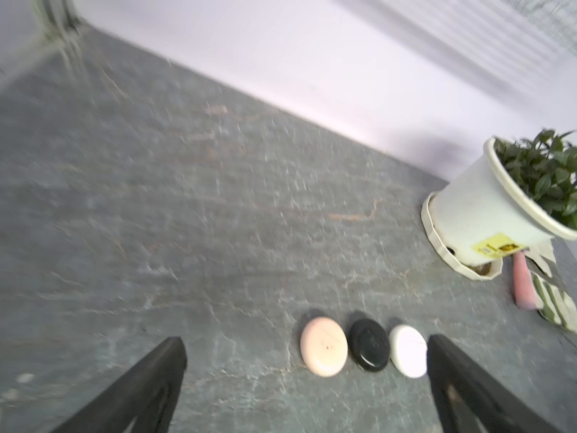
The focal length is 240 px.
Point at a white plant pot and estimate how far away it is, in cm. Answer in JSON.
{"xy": [489, 221], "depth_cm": 34.4}
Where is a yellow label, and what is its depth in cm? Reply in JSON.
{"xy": [499, 245], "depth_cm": 35.8}
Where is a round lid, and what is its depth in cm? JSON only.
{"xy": [369, 343], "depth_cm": 25.8}
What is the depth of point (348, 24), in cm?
39.5
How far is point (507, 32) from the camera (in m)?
0.390
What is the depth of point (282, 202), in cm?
33.4
